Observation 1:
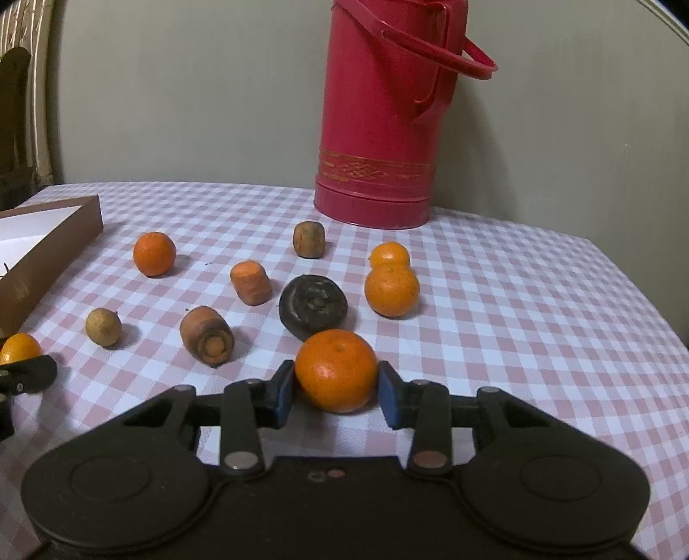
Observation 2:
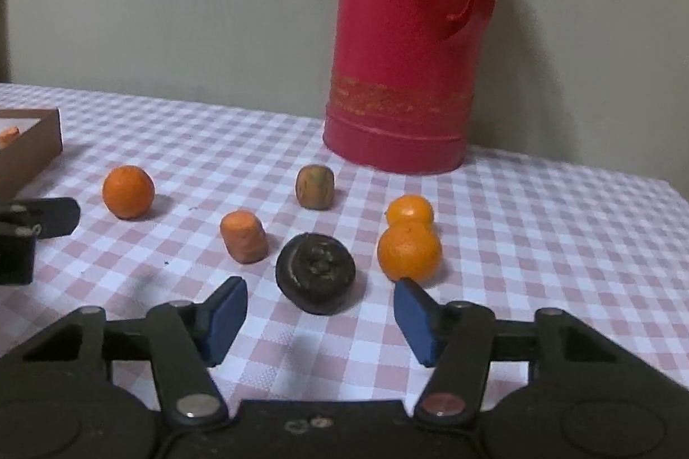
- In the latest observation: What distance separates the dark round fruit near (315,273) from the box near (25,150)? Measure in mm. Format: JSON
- {"answer_mm": 279}
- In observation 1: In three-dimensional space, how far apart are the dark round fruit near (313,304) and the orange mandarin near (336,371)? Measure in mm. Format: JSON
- {"answer_mm": 73}
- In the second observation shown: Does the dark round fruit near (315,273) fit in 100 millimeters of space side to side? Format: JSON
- {"answer": true}
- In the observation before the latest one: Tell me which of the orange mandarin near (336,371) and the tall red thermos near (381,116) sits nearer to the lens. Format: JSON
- {"answer": "orange mandarin"}
